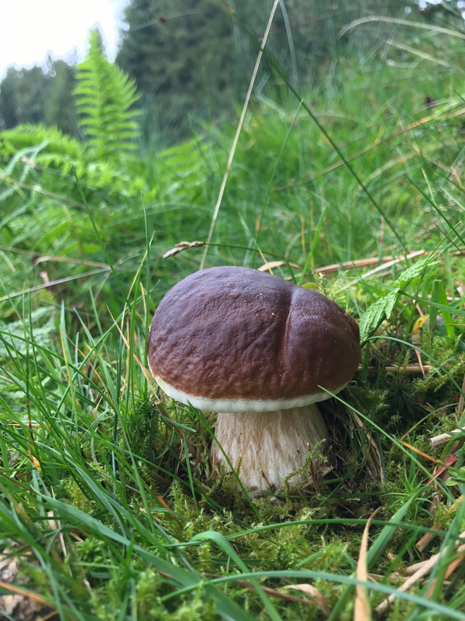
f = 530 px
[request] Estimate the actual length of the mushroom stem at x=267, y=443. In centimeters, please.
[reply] 6.5 cm.
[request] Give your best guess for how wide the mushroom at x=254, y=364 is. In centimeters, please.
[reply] 10.6 cm.
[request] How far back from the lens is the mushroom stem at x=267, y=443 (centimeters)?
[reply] 29.1 cm.
